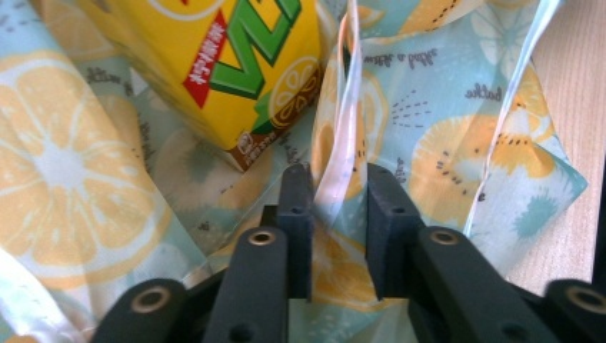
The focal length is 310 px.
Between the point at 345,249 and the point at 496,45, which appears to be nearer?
the point at 345,249

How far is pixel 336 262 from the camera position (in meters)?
0.089

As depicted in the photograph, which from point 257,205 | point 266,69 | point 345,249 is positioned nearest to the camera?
point 345,249

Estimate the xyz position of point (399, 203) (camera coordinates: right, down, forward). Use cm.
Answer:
(2.5, 0.8, 7.8)

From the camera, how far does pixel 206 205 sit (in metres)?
0.142

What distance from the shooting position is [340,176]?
8.6 centimetres

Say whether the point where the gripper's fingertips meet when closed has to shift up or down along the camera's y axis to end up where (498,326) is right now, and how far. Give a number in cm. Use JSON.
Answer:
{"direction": "down", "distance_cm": 1.7}

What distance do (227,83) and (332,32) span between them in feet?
0.181

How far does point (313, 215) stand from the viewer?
3.47 inches

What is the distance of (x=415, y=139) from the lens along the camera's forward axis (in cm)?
11.8

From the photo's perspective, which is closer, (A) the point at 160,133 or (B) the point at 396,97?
(B) the point at 396,97

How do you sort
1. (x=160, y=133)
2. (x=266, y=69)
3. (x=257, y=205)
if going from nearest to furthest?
(x=266, y=69), (x=257, y=205), (x=160, y=133)

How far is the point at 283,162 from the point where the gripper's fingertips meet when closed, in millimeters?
38

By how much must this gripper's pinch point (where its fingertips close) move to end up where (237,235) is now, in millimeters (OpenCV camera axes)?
(-38, 21, 21)

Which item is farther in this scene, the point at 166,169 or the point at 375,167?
the point at 166,169

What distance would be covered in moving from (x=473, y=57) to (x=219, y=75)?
0.109 m

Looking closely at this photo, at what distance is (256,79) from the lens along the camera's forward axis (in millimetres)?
115

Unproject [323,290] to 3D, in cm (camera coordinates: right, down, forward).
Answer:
(0.6, 3.5, 9.1)

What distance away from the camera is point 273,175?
14.4 centimetres

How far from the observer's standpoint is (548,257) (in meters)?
0.119

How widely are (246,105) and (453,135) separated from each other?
0.265 feet

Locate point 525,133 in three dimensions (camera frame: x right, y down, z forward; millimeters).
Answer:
(92, -15, 126)

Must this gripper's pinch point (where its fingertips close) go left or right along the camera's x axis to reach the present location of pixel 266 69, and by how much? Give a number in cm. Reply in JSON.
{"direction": "left", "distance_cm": 2.4}

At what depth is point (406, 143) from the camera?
118 mm

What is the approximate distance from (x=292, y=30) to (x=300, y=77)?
22 millimetres

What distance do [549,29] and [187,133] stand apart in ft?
0.639

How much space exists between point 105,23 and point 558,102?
18.3cm
